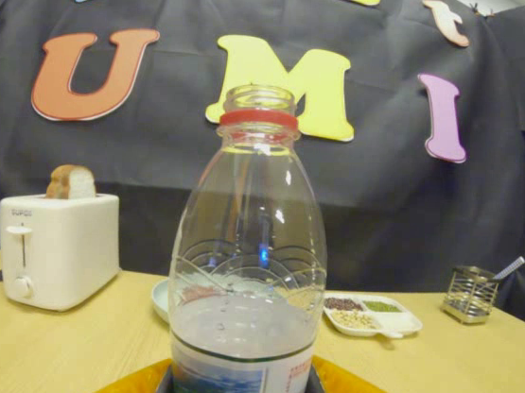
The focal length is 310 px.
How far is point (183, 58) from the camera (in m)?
0.571
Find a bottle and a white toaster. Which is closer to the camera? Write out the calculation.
Bottle: at (251, 260), depth ≈ 9.8 cm
White toaster: at (58, 231), depth ≈ 33.7 cm
Compare the depths: 9.8 < 33.7
Answer: bottle
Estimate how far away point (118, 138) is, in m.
0.575
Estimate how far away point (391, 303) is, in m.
0.497
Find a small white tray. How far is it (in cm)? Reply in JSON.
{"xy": [398, 323], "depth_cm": 41.6}
